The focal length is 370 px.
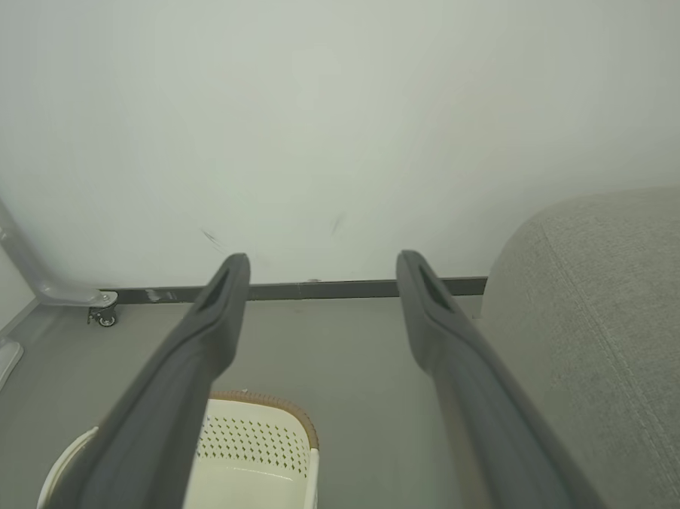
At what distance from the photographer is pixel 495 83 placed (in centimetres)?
52.4

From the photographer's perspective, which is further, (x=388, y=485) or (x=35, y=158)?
(x=35, y=158)

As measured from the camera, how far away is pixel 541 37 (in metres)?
0.486

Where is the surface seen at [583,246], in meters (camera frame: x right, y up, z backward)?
(0.208, 0.007, -0.334)

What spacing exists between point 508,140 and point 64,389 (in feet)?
2.961

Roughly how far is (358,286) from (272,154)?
0.324 metres

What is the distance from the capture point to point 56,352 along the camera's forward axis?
2.444 feet

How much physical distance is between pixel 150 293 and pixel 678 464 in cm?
88.3

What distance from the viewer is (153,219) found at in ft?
2.303

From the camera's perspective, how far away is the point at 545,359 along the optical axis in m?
0.318

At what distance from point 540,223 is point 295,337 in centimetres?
47.9

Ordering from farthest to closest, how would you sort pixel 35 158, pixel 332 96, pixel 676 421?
1. pixel 35 158
2. pixel 332 96
3. pixel 676 421

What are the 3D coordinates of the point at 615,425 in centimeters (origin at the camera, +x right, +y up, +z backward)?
(16.8, -10.4, -23.7)

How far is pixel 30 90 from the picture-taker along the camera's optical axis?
1.824 ft

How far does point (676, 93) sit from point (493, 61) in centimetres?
25.2

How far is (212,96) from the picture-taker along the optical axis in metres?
0.553

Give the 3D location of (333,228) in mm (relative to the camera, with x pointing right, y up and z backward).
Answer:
(-10, 48, -693)

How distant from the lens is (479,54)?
0.503m

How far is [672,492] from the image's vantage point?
0.196 metres

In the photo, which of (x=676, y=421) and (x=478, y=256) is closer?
(x=676, y=421)

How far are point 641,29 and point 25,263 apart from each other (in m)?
1.138

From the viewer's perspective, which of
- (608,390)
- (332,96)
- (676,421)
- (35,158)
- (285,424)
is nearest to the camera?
(676,421)

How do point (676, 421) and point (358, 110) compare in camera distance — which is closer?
point (676, 421)
